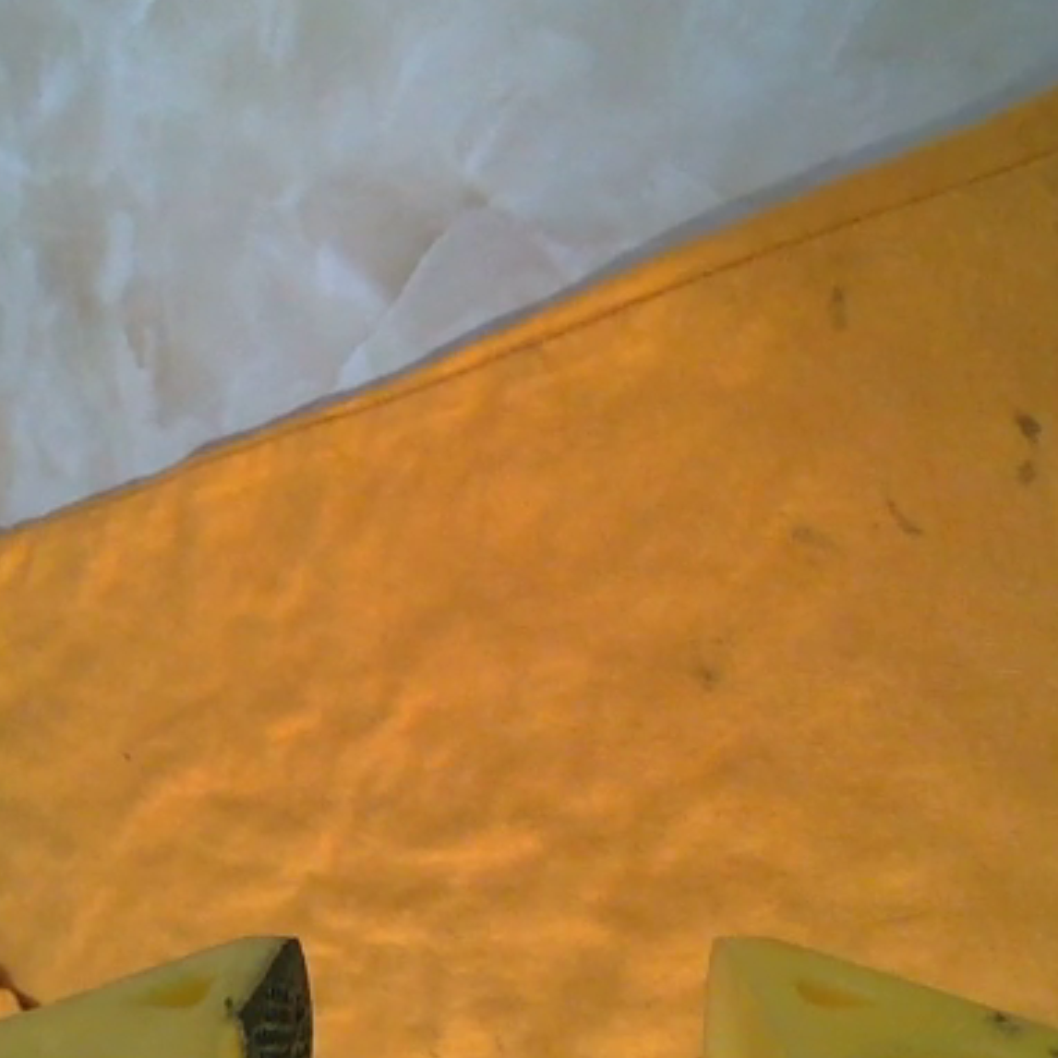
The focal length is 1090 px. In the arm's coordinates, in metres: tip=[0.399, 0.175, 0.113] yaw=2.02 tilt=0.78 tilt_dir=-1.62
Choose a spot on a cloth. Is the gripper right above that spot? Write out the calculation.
Cloth: at (876, 583)
Going straight down, the gripper lands at: (923, 753)
Offset right in the picture ≈ -0.008 m
Offset up in the picture ≈ 0.026 m
Picture right, in the arm's axes = (cos(yaw), sin(yaw)) = (cos(2.02), sin(2.02)) = (-0.434, 0.901)
Picture up, in the arm's axes = (-sin(yaw), cos(yaw)) = (-0.901, -0.434)
Move = offset right × picture right + offset up × picture up = -0.008 × (-0.434, 0.901) + 0.026 × (-0.901, -0.434) = (-0.020, -0.018) m
Target = tip + move = (0.399, 0.175) + (-0.020, -0.018) = (0.379, 0.157) m
Distance to move = √((-0.020)² + (-0.018)²) = 0.027 m
Lined up (within 0.02 m)? 0.027 ≥ 0.02, so no
